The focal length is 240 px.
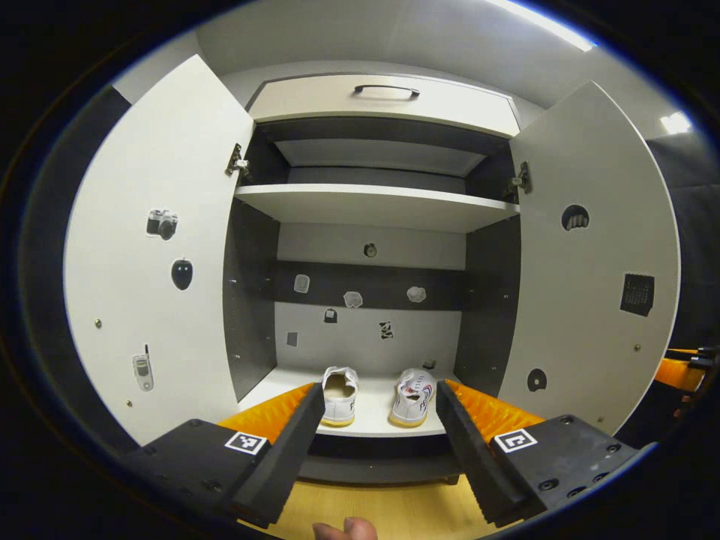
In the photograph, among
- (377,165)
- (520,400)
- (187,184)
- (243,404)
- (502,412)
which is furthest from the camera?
(377,165)

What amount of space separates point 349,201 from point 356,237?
0.20 metres

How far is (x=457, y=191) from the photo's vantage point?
58.3 centimetres

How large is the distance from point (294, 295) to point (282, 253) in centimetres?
12.8

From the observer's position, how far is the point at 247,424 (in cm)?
8.3

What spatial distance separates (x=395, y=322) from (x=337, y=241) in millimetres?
272

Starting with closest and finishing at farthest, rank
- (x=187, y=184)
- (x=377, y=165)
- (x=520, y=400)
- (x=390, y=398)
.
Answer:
(x=187, y=184) < (x=520, y=400) < (x=390, y=398) < (x=377, y=165)

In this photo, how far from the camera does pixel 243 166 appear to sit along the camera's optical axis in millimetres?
326

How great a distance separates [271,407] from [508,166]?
19.91 inches

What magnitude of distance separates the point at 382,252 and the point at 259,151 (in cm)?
39.2

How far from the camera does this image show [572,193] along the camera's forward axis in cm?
19.5

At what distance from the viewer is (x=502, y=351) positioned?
346 millimetres

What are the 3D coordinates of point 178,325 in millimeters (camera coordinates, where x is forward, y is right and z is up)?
(222, -221, -74)

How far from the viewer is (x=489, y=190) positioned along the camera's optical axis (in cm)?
42.9

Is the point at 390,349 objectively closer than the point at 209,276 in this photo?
No

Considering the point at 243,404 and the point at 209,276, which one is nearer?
the point at 209,276

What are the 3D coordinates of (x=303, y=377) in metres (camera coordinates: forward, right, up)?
(0.534, -0.147, -0.303)

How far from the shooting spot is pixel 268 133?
1.253 feet

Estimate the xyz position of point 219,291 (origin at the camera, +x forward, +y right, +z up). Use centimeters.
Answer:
(31.7, -21.3, -3.5)

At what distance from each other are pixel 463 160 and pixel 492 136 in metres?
0.14

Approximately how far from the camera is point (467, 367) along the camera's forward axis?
479 mm

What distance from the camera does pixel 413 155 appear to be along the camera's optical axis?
48.6cm

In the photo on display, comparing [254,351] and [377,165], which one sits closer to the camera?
[254,351]
